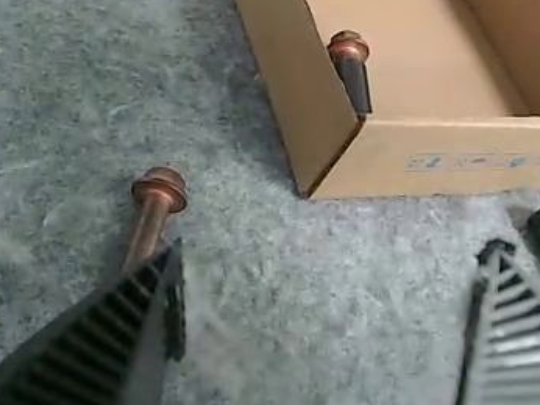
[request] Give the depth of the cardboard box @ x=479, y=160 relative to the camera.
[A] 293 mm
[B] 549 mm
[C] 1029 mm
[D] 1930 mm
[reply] [A] 293 mm
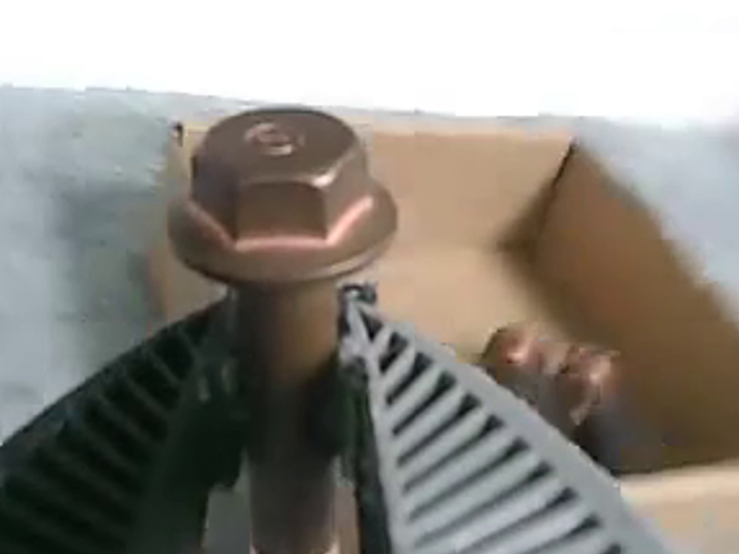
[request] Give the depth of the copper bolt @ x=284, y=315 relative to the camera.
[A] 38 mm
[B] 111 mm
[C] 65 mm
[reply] [B] 111 mm
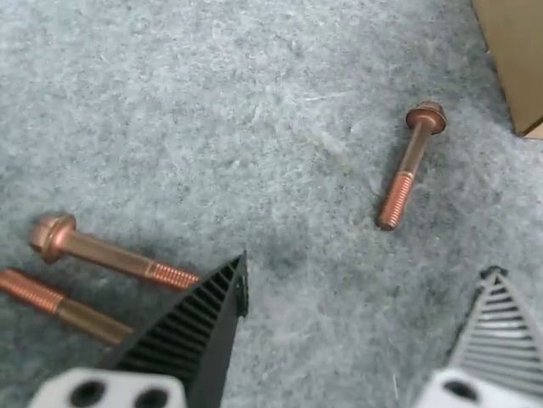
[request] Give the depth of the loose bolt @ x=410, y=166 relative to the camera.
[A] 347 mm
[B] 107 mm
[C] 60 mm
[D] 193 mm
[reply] [D] 193 mm
